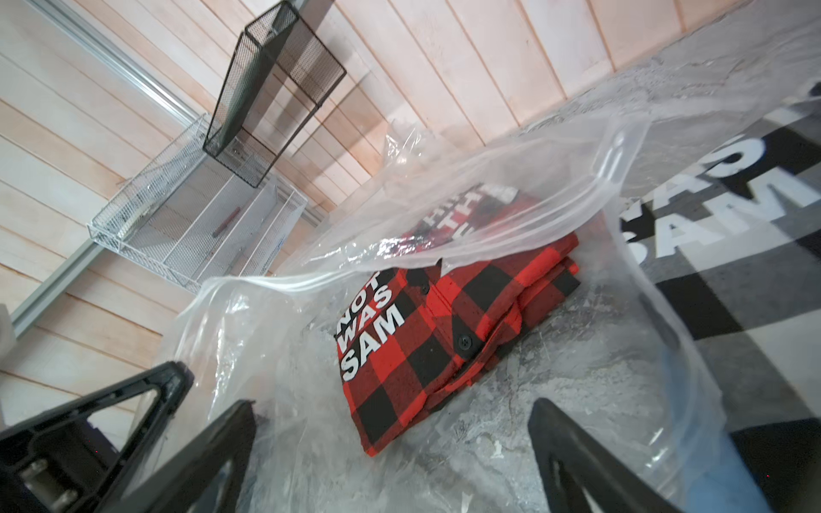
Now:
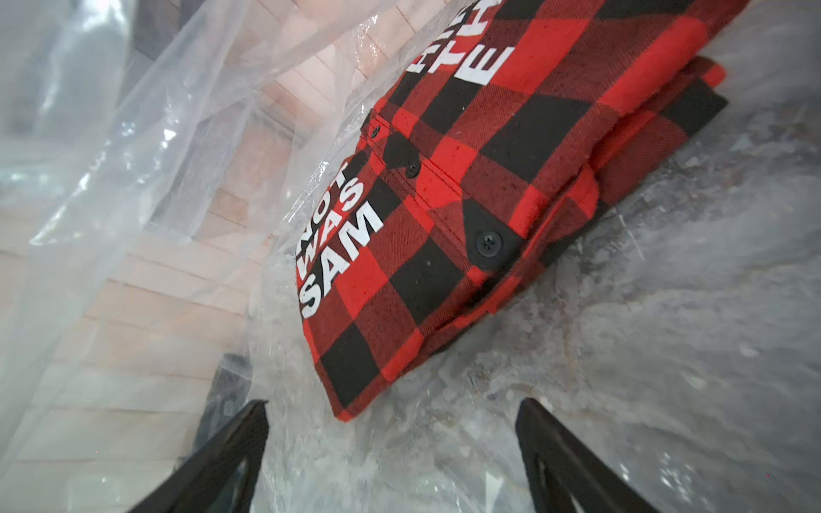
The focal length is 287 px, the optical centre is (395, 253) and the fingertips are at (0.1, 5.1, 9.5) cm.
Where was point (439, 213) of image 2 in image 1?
[438, 320]
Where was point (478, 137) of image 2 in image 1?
[462, 280]
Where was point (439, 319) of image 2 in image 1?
[436, 385]
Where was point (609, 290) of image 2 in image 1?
[532, 376]
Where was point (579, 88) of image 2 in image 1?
[508, 268]
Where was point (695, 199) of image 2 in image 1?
[572, 328]
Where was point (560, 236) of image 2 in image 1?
[503, 342]
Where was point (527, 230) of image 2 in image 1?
[485, 337]
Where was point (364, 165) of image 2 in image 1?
[392, 278]
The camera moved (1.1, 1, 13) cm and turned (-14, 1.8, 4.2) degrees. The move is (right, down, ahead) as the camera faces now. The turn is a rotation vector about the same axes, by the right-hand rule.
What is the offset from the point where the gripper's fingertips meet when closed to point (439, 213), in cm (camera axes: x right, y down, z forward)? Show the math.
Match in image 1: (438, 320)
Lens distortion: small, but non-square pixels can throw off triangulation
Depth: about 17.0 cm
Right of the camera: about 2.6 cm
Down from the camera: about -2.2 cm
From the fingertips = (right, down, depth) - fingertips = (2.6, -2.2, 17.0) - (0.1, 5.1, 9.5) = (2.5, -7.3, 7.5) cm
Between the fingers? no
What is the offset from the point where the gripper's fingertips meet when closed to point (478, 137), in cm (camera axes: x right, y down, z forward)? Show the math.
Match in image 1: (462, 280)
Lens distortion: small, but non-square pixels can throw off triangulation
Depth: about 16.3 cm
Right of the camera: about 4.8 cm
Down from the camera: about -6.2 cm
From the fingertips = (right, down, depth) - fingertips = (4.8, -6.2, 16.3) - (0.1, 5.1, 9.5) = (4.7, -11.3, 6.8) cm
Between the fingers? no
